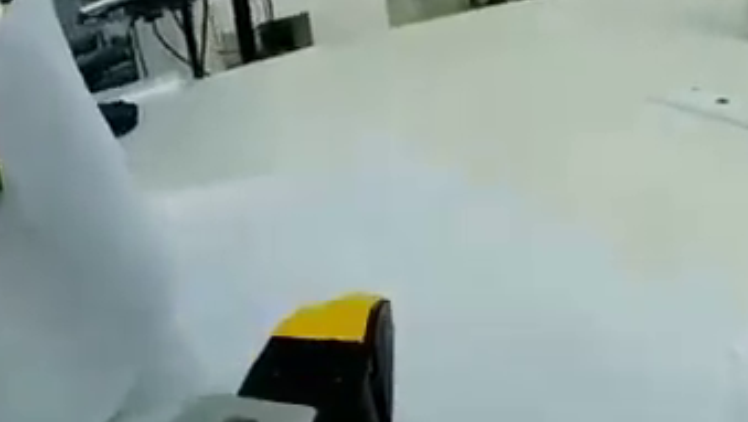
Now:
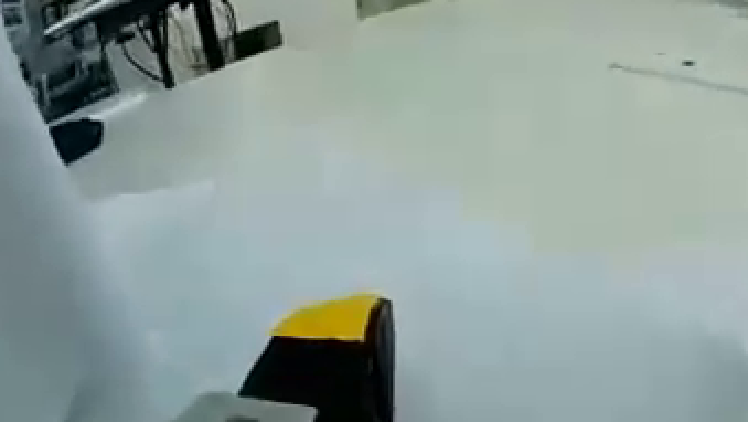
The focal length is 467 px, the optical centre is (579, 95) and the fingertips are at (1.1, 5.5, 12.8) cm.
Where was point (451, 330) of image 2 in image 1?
[458, 338]
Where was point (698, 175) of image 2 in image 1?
[719, 213]
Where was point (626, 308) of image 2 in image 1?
[643, 331]
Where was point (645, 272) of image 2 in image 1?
[663, 301]
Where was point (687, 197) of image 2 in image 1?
[707, 233]
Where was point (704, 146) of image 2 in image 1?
[727, 185]
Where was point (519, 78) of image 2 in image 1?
[552, 103]
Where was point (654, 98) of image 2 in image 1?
[680, 131]
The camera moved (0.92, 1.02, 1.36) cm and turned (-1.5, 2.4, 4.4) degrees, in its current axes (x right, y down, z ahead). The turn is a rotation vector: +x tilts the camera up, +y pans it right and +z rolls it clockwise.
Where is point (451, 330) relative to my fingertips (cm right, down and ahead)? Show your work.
Match in image 1: (458, 338)
Lens distortion: too large to triangulate
Estimated depth ~ 13.4 cm
Right of the camera ~ -4.2 cm
Down from the camera ~ 7.7 cm
Offset = (right, down, depth) - fingertips = (-4.2, 7.7, 13.4) - (1.1, 5.5, 12.8) = (-5.3, 2.2, 0.6) cm
Between the fingers? no
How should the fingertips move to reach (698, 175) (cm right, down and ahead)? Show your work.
Match in image 1: (719, 213)
Lens distortion: too large to triangulate
Estimated depth ~ 21.1 cm
Right of the camera ~ 5.6 cm
Down from the camera ~ 3.8 cm
Offset = (right, down, depth) - fingertips = (5.6, 3.8, 21.1) - (1.1, 5.5, 12.8) = (4.5, -1.7, 8.3) cm
Between the fingers? no
